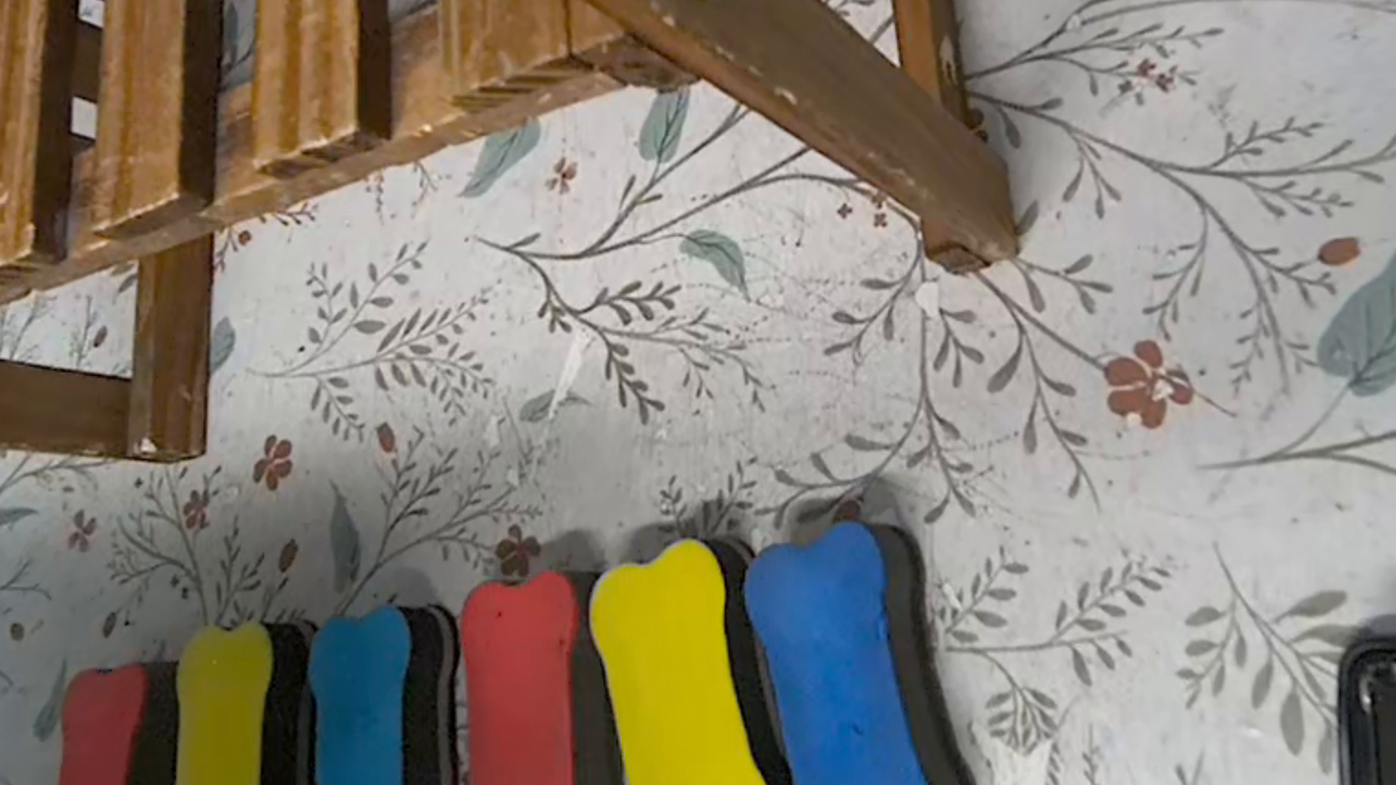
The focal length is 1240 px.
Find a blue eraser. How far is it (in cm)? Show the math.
Pixel: (831, 597)
Opposite edges: (779, 723), (938, 685)
Size in pixels = √((938 − 779)² + (723 − 685)²) = 163 px
True size ≈ 3.7 cm
Distance = focal length × true size / size in pixels = 1240 × 3.7 / 163 = 28.1 cm
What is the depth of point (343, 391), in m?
0.395
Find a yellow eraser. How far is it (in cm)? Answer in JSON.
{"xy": [685, 674], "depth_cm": 29.7}
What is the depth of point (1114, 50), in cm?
30.4
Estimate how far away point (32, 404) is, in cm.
37.8
